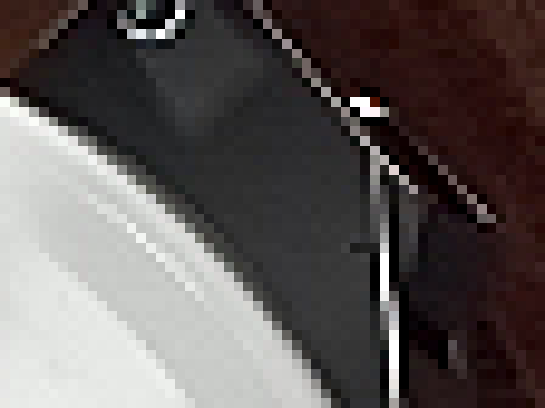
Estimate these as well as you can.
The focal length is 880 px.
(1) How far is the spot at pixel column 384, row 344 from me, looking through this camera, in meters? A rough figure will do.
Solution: 0.53 m
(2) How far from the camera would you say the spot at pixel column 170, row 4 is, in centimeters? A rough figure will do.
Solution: 61 cm
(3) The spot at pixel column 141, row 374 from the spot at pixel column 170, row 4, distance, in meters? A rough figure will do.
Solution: 0.48 m
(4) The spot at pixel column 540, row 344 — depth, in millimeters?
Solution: 799 mm
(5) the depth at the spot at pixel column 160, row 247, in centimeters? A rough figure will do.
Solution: 15 cm
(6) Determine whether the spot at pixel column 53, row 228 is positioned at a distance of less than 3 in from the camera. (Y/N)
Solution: N
